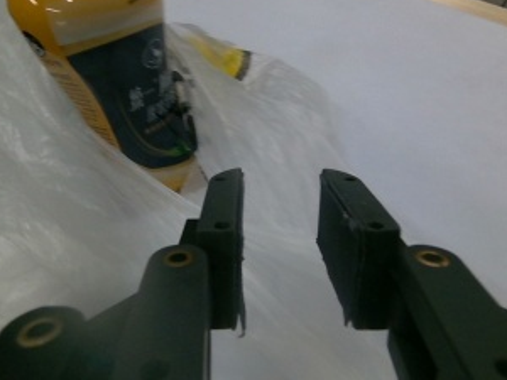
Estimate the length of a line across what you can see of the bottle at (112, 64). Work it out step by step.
Actual size ≈ 5.0 cm
Endpoints: (69, 94), (164, 30)
Apparent size = √((164 - 69)² + (94 - 30)²) = 115 px
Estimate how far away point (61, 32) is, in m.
0.13
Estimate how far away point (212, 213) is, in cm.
8.4
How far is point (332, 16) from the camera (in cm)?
35.1
